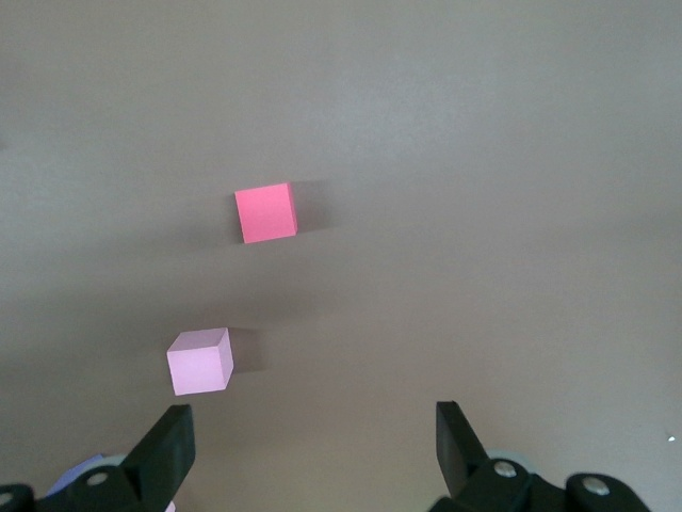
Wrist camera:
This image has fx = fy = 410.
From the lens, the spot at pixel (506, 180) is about 0.52 metres away.
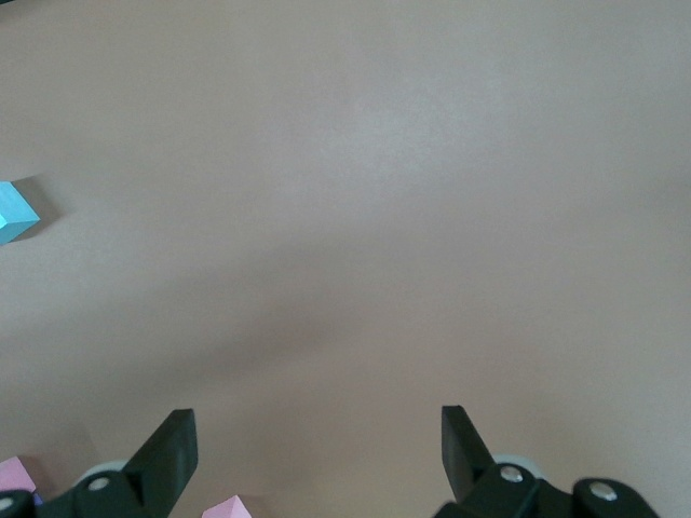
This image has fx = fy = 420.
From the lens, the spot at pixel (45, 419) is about 0.61 metres away.
